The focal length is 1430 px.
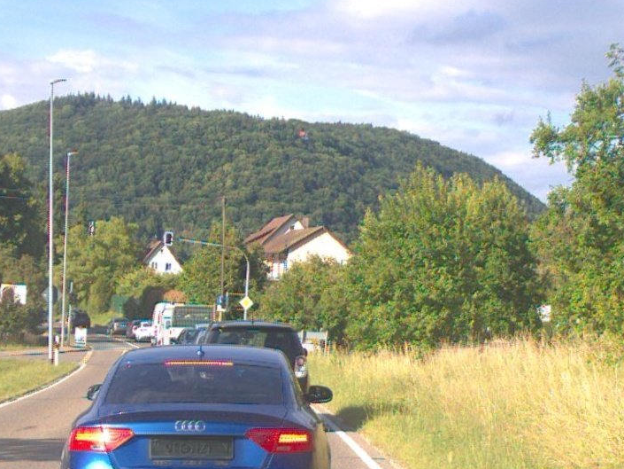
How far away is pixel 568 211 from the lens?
42.5 meters

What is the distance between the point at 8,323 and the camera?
78696mm

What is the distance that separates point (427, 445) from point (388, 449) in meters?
1.22

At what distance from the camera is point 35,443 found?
18380mm

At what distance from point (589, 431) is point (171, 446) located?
23.0 feet

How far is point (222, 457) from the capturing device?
886 cm

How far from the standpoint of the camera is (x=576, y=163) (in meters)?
42.7

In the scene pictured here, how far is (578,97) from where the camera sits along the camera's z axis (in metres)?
43.9

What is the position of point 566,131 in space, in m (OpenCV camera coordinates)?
(7.67, -2.95, 43.38)

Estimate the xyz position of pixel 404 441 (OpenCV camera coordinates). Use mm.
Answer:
(1194, 2559, 18412)

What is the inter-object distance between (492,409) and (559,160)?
23152 mm

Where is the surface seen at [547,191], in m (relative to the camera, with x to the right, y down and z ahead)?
(6.92, -1.17, 42.19)

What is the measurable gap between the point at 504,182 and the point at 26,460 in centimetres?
4856

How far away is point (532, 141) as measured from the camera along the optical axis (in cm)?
4417

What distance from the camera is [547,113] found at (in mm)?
43680

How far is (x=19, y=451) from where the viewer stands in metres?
17.2
